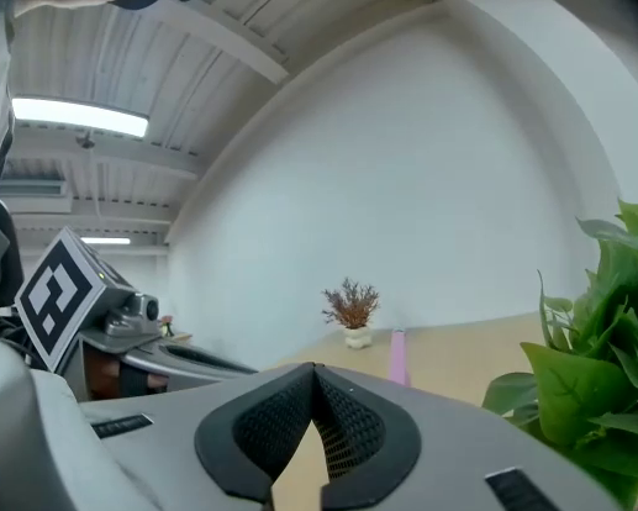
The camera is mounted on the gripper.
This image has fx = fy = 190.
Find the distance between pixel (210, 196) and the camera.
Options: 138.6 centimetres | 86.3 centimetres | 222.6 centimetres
222.6 centimetres
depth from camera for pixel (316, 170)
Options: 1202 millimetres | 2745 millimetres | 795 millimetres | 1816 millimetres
1202 millimetres
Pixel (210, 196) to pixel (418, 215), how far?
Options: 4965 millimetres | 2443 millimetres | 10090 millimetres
2443 millimetres
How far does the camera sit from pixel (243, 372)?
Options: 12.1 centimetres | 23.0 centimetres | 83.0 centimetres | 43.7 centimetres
12.1 centimetres
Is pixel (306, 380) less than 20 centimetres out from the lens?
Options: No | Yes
Yes
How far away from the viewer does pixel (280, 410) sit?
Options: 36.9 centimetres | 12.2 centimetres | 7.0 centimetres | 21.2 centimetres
7.0 centimetres
